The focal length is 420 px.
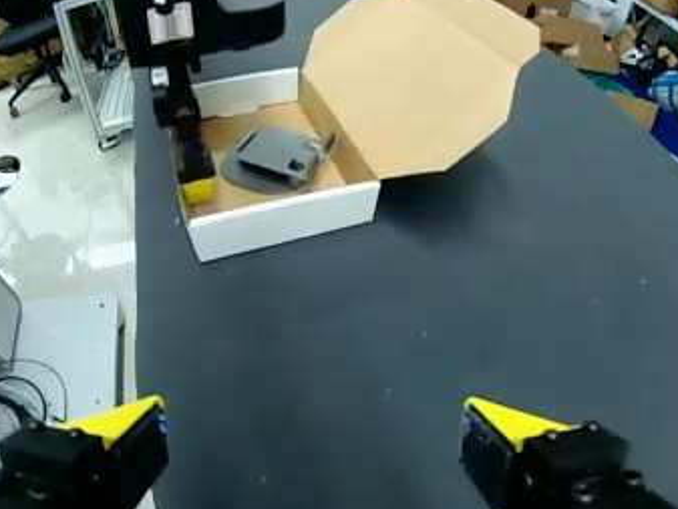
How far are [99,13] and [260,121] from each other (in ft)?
8.213

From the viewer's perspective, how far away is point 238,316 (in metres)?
0.282

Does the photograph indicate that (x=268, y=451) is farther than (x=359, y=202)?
No

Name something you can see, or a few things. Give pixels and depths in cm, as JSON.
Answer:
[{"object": "box", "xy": [282, 218], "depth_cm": 30.2}]

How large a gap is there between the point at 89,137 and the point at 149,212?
1.717 m

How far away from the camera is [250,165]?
0.368m

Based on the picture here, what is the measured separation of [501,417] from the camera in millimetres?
93

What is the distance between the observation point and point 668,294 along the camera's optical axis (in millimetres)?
316

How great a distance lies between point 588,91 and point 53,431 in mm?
744

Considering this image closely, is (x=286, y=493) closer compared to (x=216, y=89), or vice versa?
(x=286, y=493)

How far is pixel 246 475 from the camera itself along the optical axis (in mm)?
216

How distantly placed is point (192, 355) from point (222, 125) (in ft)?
0.837

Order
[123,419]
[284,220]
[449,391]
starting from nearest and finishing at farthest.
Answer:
1. [123,419]
2. [449,391]
3. [284,220]

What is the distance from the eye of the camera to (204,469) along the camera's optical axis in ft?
0.706

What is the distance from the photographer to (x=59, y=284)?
1.166 meters

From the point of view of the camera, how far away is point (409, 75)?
33.5 centimetres

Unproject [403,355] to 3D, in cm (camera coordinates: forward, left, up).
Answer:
(27.2, -4.3, -6.6)

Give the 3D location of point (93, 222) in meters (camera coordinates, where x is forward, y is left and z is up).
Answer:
(1.345, 0.887, 0.113)
